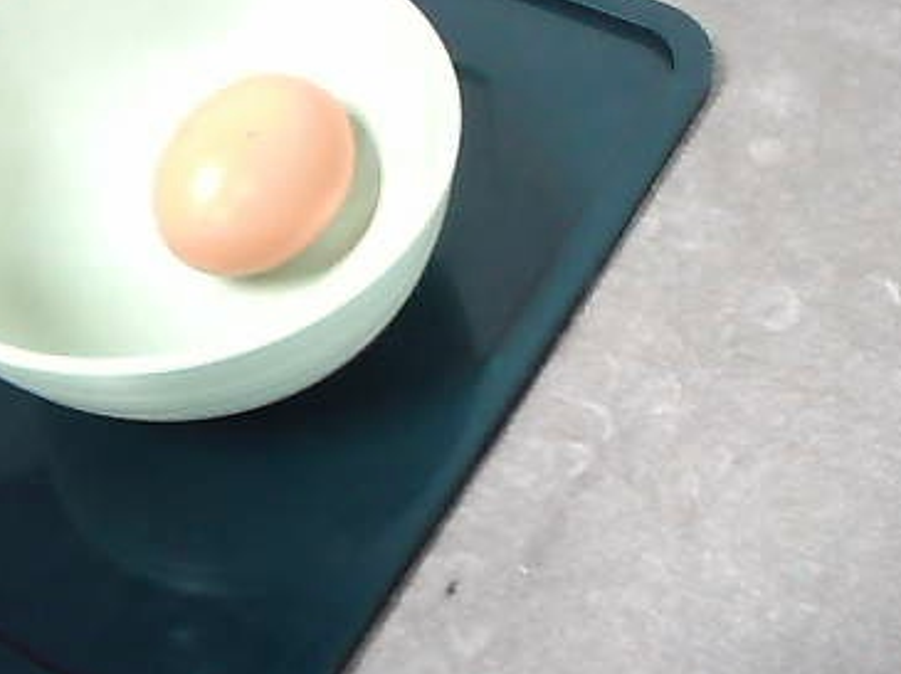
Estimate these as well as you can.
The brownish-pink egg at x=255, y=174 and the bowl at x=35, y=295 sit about 0.061 m from each other.
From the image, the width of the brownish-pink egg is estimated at 0.055 m.
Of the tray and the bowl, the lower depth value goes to the bowl.
